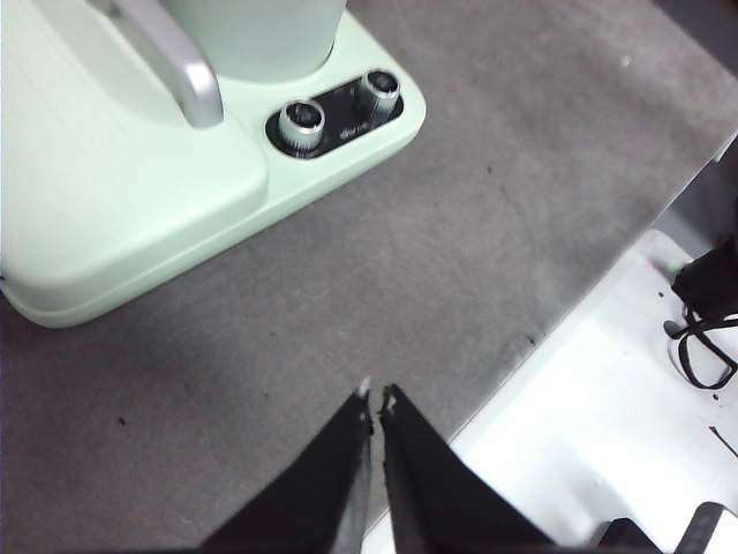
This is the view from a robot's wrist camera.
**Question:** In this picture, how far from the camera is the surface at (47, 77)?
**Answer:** 32.1 centimetres

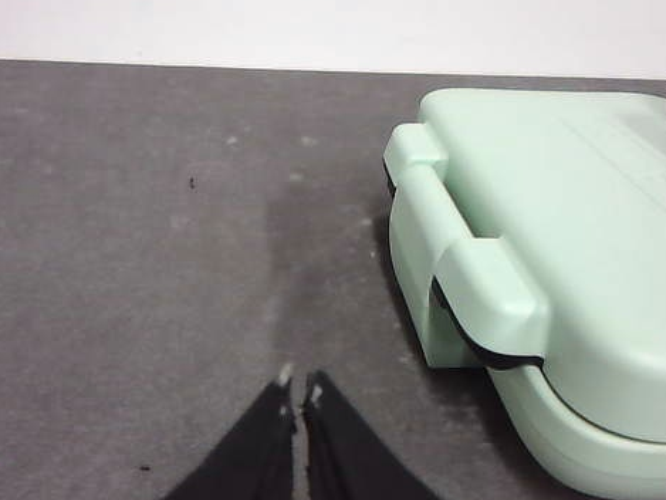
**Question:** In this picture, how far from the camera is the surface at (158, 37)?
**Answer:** 67.2 centimetres

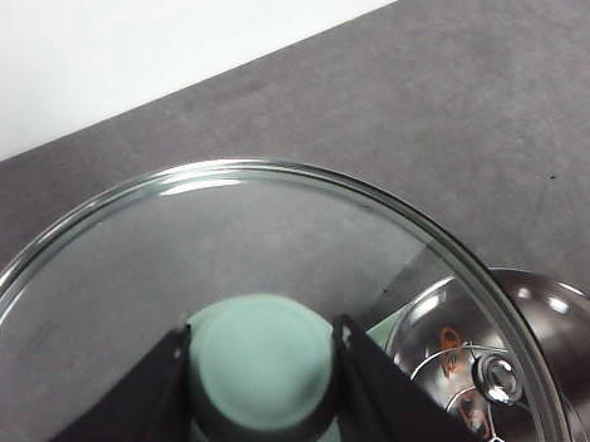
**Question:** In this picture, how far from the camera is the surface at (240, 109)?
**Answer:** 57.0 centimetres

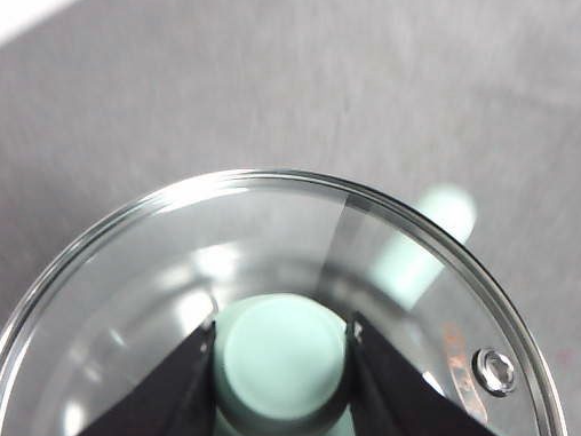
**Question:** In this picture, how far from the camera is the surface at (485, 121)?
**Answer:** 47.4 centimetres

